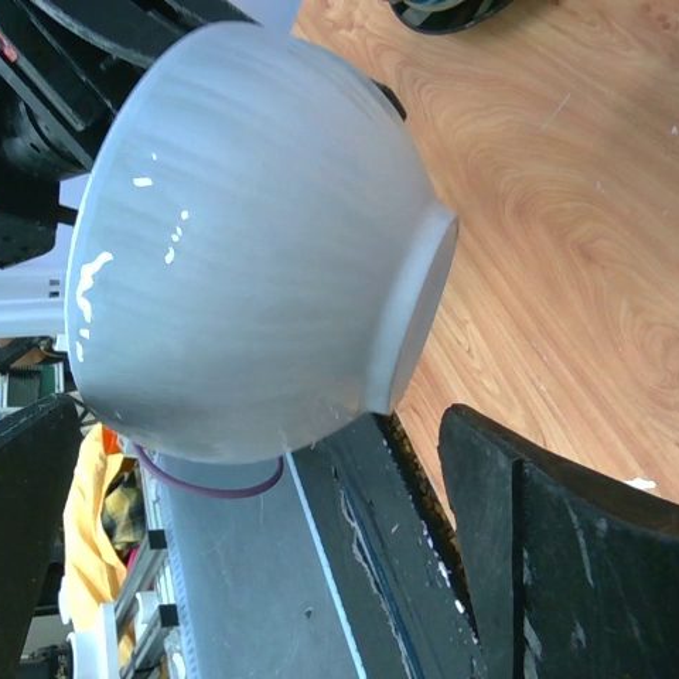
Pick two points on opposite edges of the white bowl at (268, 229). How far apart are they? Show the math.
Real size: about 10.0 cm
Edge pixels: (191, 457), (327, 51)
Size in the image = sqrt((327 - 191)^2 + (457 - 51)^2) = 428 px
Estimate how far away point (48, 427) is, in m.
0.130
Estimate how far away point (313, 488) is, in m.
0.520
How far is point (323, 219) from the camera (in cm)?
12.2
